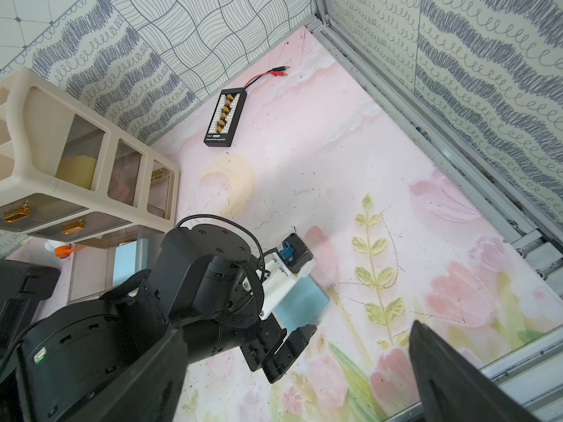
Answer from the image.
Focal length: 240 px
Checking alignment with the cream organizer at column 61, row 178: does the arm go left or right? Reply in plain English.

Measured against the claw, the cream organizer lies left.

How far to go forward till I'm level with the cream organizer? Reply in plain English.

Along where the gripper points, the separation between its tips and the cream organizer is 25.5 centimetres.

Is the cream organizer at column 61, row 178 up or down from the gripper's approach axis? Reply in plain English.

In the gripper frame, pointing straight at the cream organizer at column 61, row 178 requires the gripper to move down.

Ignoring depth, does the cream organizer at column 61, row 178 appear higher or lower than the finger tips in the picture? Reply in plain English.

In the picture, the cream organizer at column 61, row 178 appears higher than the finger tips.

